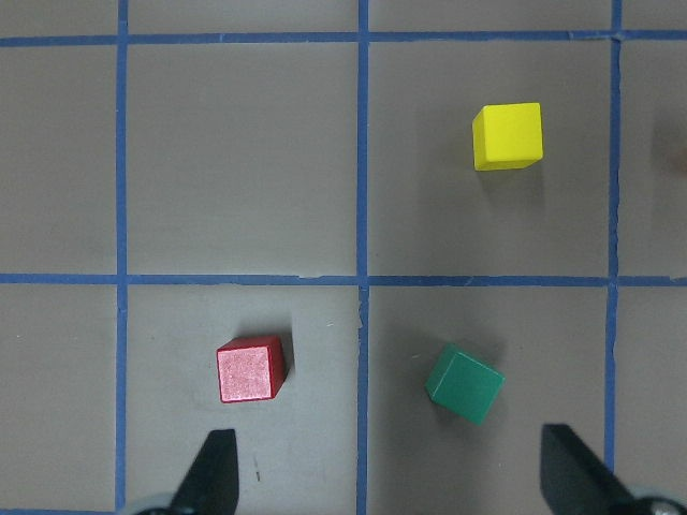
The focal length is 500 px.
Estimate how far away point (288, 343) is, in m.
0.493
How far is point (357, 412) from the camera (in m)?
0.490
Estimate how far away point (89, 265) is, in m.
0.497
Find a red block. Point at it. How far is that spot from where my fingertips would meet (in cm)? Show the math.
Where the fingertips would meet: at (385, 437), depth ~ 16.0 cm
Red block: at (251, 367), depth ~ 43.8 cm
Ahead = object depth - fingertip depth = 43.8 - 16.0 = 27.8 cm
Right of the fingertips ~ -9.6 cm
Down from the fingertips ~ 3.8 cm
Straight-line distance = sqrt(ahead**2 + right**2 + down**2) = sqrt(27.8**2 + (-9.6)**2 + 3.8**2) = 29.7 cm
